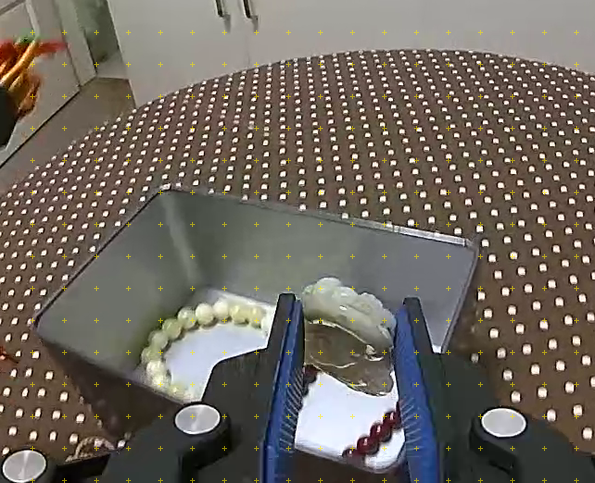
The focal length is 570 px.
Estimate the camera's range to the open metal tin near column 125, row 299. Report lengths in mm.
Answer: Maybe 238 mm.
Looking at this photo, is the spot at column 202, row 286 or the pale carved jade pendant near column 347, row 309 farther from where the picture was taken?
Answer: The farther one is the spot at column 202, row 286.
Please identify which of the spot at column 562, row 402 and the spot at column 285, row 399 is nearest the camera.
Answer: The spot at column 285, row 399, it seems.
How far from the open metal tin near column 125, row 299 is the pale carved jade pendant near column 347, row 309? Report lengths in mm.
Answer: I'd say 149 mm.
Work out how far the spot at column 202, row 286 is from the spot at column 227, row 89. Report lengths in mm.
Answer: 234 mm
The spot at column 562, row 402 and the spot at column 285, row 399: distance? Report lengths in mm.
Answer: Around 165 mm.
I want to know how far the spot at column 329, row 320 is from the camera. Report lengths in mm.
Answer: About 117 mm.
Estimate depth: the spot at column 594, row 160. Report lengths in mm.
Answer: It's roughly 320 mm from the lens.
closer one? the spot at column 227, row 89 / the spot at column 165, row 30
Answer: Going with the spot at column 227, row 89.
